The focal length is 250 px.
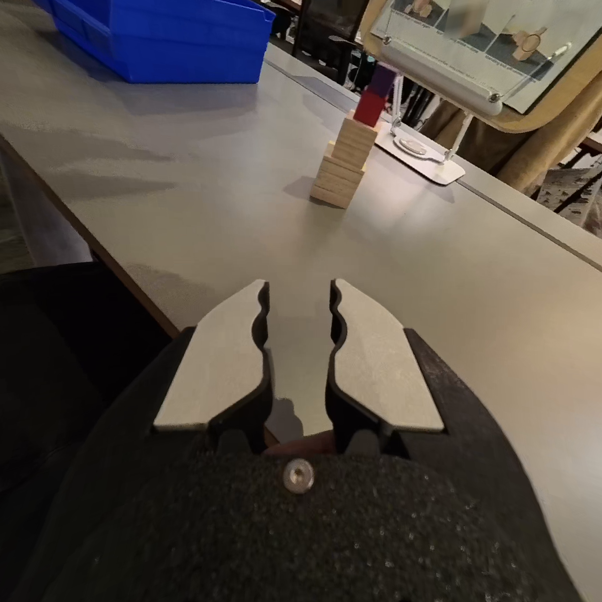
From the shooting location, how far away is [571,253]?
459mm

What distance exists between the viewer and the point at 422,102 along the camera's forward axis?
207.5 cm

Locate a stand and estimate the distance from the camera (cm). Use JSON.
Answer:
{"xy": [420, 156], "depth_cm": 50.9}

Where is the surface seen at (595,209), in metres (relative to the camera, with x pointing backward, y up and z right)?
(-3.561, 1.284, 4.153)

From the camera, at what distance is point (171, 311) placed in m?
0.177

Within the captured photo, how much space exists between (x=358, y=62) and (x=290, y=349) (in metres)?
2.974

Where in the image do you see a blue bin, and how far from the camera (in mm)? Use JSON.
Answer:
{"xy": [163, 39], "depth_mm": 351}

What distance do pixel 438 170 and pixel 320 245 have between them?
401 mm

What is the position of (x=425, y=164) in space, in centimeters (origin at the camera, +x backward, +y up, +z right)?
(-50.6, 27.4, 24.9)

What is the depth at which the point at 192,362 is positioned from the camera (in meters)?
0.078

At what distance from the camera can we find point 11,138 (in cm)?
23.2

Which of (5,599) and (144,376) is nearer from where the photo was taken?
(144,376)

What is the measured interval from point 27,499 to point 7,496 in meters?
0.013

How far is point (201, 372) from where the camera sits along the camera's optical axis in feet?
0.245

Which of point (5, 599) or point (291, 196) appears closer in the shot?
point (5, 599)

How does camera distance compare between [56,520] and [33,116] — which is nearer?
[56,520]

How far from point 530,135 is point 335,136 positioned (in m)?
1.301

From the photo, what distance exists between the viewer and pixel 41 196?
1.652 feet

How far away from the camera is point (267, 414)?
7.7 cm
